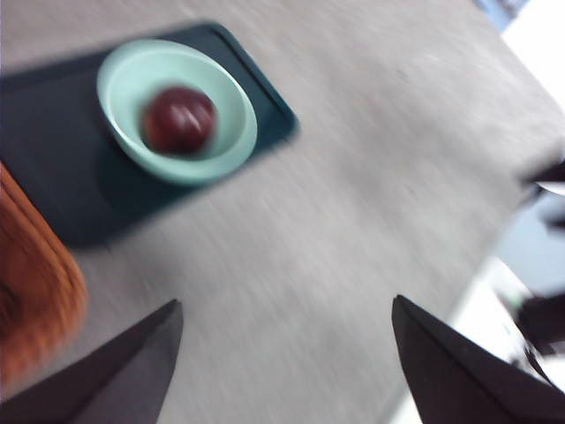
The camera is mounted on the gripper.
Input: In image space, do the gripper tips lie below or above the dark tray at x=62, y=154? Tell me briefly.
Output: The gripper tips appear below the dark tray at x=62, y=154 in the frame.
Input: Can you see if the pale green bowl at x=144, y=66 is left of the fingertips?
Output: yes
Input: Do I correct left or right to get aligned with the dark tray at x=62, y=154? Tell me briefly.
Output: Left for the dark tray.
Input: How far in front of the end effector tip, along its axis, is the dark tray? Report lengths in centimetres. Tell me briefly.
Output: Still 22.1 cm.
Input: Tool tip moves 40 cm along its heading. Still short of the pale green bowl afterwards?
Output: no
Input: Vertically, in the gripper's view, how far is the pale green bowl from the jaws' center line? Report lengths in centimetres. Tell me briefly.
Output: Should be 6.7 cm up.
